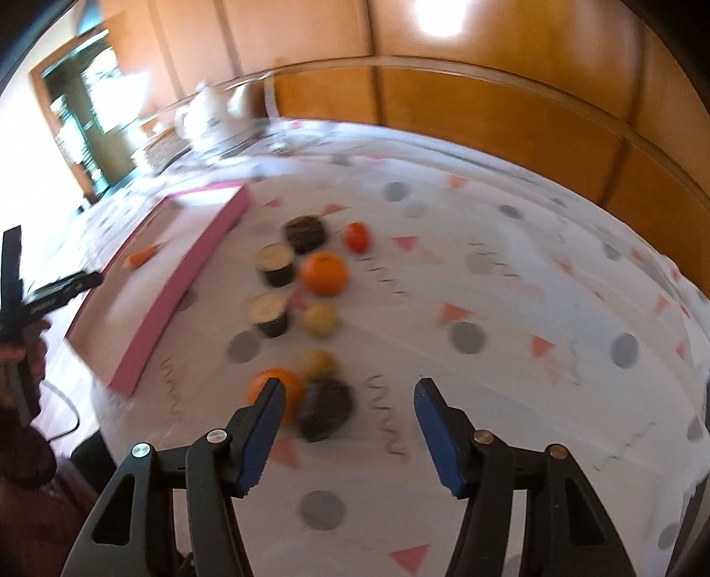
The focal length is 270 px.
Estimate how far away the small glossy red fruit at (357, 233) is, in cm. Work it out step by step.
True span ≈ 3.2 cm
Edges: (357, 221), (357, 254)
Apparent span = 254 - 221 = 33 px
Depth = focal length · true span / apparent span = 270 · 3.2 / 33 = 26.2 cm
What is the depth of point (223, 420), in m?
0.18
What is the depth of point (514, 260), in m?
0.24
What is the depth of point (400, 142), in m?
0.37
